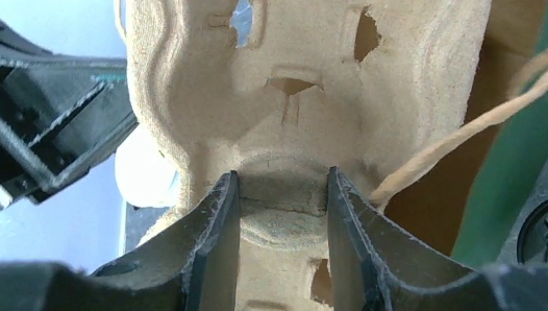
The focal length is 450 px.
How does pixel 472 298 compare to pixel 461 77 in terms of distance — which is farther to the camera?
pixel 461 77

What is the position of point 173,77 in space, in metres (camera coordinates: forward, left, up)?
(0.138, 0.031, 0.024)

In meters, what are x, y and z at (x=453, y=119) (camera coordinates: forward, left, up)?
(0.140, -0.057, 0.011)

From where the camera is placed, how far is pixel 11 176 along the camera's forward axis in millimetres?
227

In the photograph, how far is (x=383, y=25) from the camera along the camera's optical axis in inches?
5.89

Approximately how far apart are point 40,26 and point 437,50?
78.3cm

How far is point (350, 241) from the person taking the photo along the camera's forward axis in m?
0.092

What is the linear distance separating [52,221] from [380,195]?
756 millimetres

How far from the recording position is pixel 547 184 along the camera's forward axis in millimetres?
391

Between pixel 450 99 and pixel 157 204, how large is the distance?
0.313 metres

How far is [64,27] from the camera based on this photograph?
0.787m

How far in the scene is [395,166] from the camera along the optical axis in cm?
14.8

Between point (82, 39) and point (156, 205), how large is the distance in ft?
1.773

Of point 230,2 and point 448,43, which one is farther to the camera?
point 230,2

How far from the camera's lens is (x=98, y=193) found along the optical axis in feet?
2.755

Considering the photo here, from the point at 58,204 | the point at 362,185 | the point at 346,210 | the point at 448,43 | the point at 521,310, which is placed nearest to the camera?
the point at 521,310

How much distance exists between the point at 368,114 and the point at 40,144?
0.544 feet

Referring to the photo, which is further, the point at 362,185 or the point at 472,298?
the point at 362,185

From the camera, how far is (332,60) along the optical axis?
16.7 centimetres

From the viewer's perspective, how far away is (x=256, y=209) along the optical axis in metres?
0.153

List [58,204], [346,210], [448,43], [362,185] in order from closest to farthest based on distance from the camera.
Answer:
[346,210], [448,43], [362,185], [58,204]

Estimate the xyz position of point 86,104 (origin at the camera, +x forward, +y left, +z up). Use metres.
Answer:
(0.229, 0.094, 0.026)

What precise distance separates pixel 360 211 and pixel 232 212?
0.100 ft
